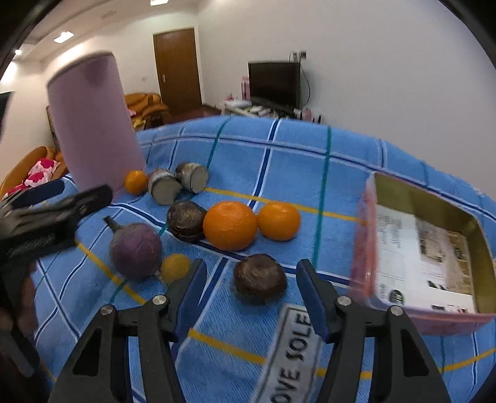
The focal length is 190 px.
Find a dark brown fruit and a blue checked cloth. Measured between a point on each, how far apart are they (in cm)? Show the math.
Dark brown fruit: pixel (259, 278), depth ≈ 12.2 cm
Blue checked cloth: pixel (279, 161), depth ≈ 23.6 cm
Difference in the image plane ≈ 11.4 cm
Depth difference = 23.6 - 12.2 = 11.4 cm
Total distance = √(difference in the image plane² + depth difference²) = √(11.4² + 11.4²) = 16.1 cm
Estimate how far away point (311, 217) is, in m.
0.20
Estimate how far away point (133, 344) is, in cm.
10.0
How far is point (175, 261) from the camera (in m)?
0.14
